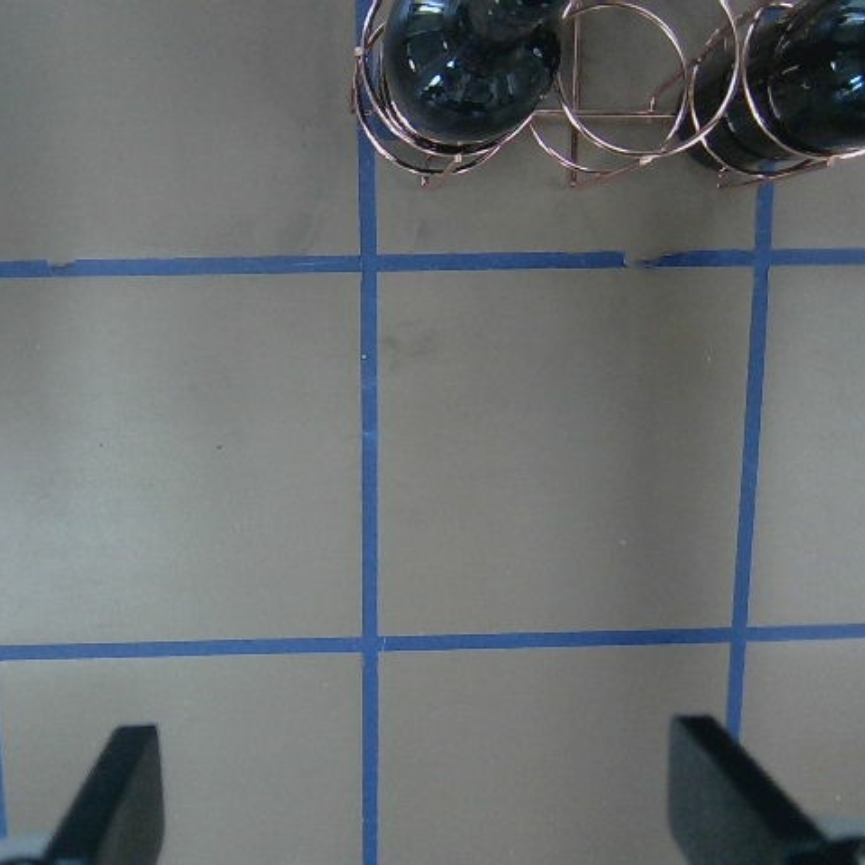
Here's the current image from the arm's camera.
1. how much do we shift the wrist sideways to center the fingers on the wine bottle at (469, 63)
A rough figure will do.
3 cm right.
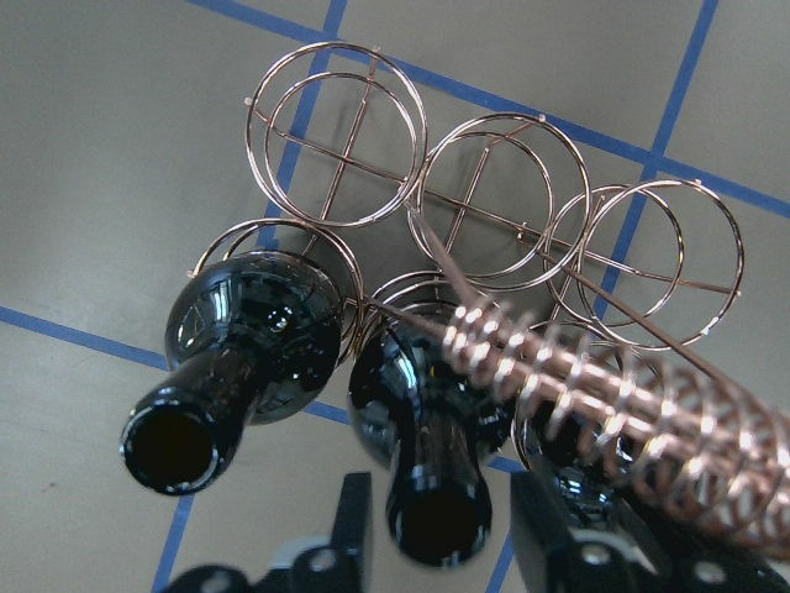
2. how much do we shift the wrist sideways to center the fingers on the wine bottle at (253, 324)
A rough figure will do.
7 cm left.
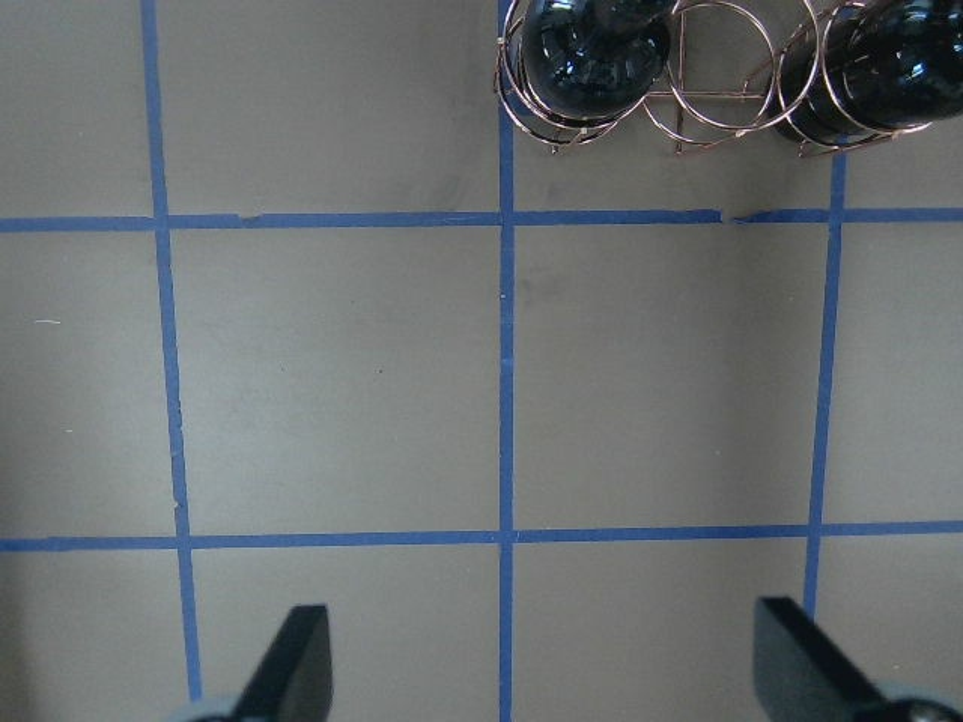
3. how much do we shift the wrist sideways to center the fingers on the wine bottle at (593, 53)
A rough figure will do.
4 cm right.
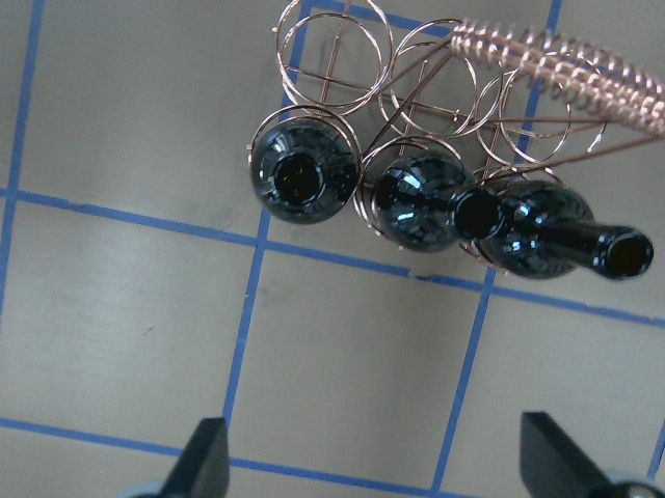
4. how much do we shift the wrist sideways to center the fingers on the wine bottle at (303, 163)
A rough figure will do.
3 cm left.
